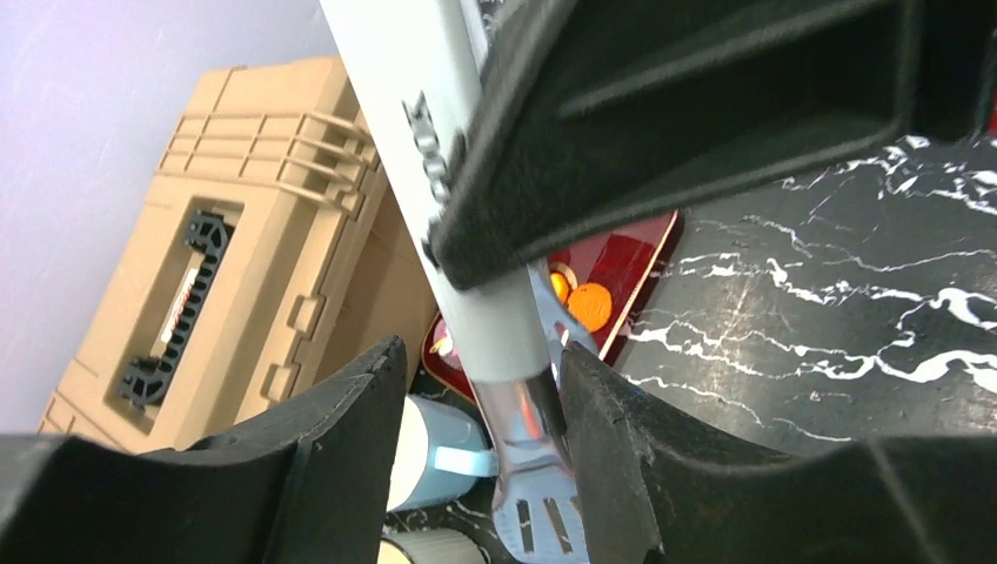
The white mug at x=445, y=457 within 30 cm of the fingers' ends? (Y/N) -> Y.
Quick one: lateral offset from the jaws to the tan toolbox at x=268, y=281 (centimetres)? Reply in plain English. -> From here, 14.5 cm left.
How much more forward travel do the fingers need to be level with the tan toolbox (centimetres)? Reply in plain English. -> 13.8 cm forward.
